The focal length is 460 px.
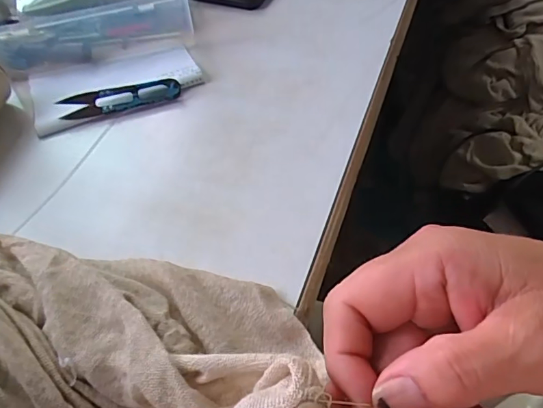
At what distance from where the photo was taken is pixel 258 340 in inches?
10.31

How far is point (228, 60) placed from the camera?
43.8cm

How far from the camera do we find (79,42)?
17.45 inches

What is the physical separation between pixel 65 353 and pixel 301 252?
0.148 m

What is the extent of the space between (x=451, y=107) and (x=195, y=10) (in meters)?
0.450

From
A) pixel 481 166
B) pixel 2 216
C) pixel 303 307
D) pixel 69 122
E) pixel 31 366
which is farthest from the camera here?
pixel 481 166

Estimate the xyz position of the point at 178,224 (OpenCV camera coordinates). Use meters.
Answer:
(-0.066, 0.015, 0.325)

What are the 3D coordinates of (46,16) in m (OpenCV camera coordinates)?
(-0.219, -0.181, 0.448)

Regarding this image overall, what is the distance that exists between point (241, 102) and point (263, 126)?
0.038 m

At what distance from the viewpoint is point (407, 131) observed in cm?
92.5

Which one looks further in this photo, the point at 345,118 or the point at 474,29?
the point at 474,29

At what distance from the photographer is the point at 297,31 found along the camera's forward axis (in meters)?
0.458

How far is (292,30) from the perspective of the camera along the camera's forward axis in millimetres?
461

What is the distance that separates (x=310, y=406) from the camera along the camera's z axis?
144 mm

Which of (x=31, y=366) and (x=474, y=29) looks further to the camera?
(x=474, y=29)

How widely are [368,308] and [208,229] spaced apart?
6.91 inches

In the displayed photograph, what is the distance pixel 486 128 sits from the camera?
69.5cm

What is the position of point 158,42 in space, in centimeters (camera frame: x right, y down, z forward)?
(-11.2, -16.1, 45.9)

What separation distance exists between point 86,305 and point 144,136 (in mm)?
174

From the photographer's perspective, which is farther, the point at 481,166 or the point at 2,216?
the point at 481,166

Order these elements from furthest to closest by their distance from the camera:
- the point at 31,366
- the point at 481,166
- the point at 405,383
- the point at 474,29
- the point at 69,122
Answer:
the point at 474,29 → the point at 481,166 → the point at 69,122 → the point at 31,366 → the point at 405,383

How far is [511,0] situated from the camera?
73.8 centimetres

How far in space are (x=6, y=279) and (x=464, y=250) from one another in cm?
24.2
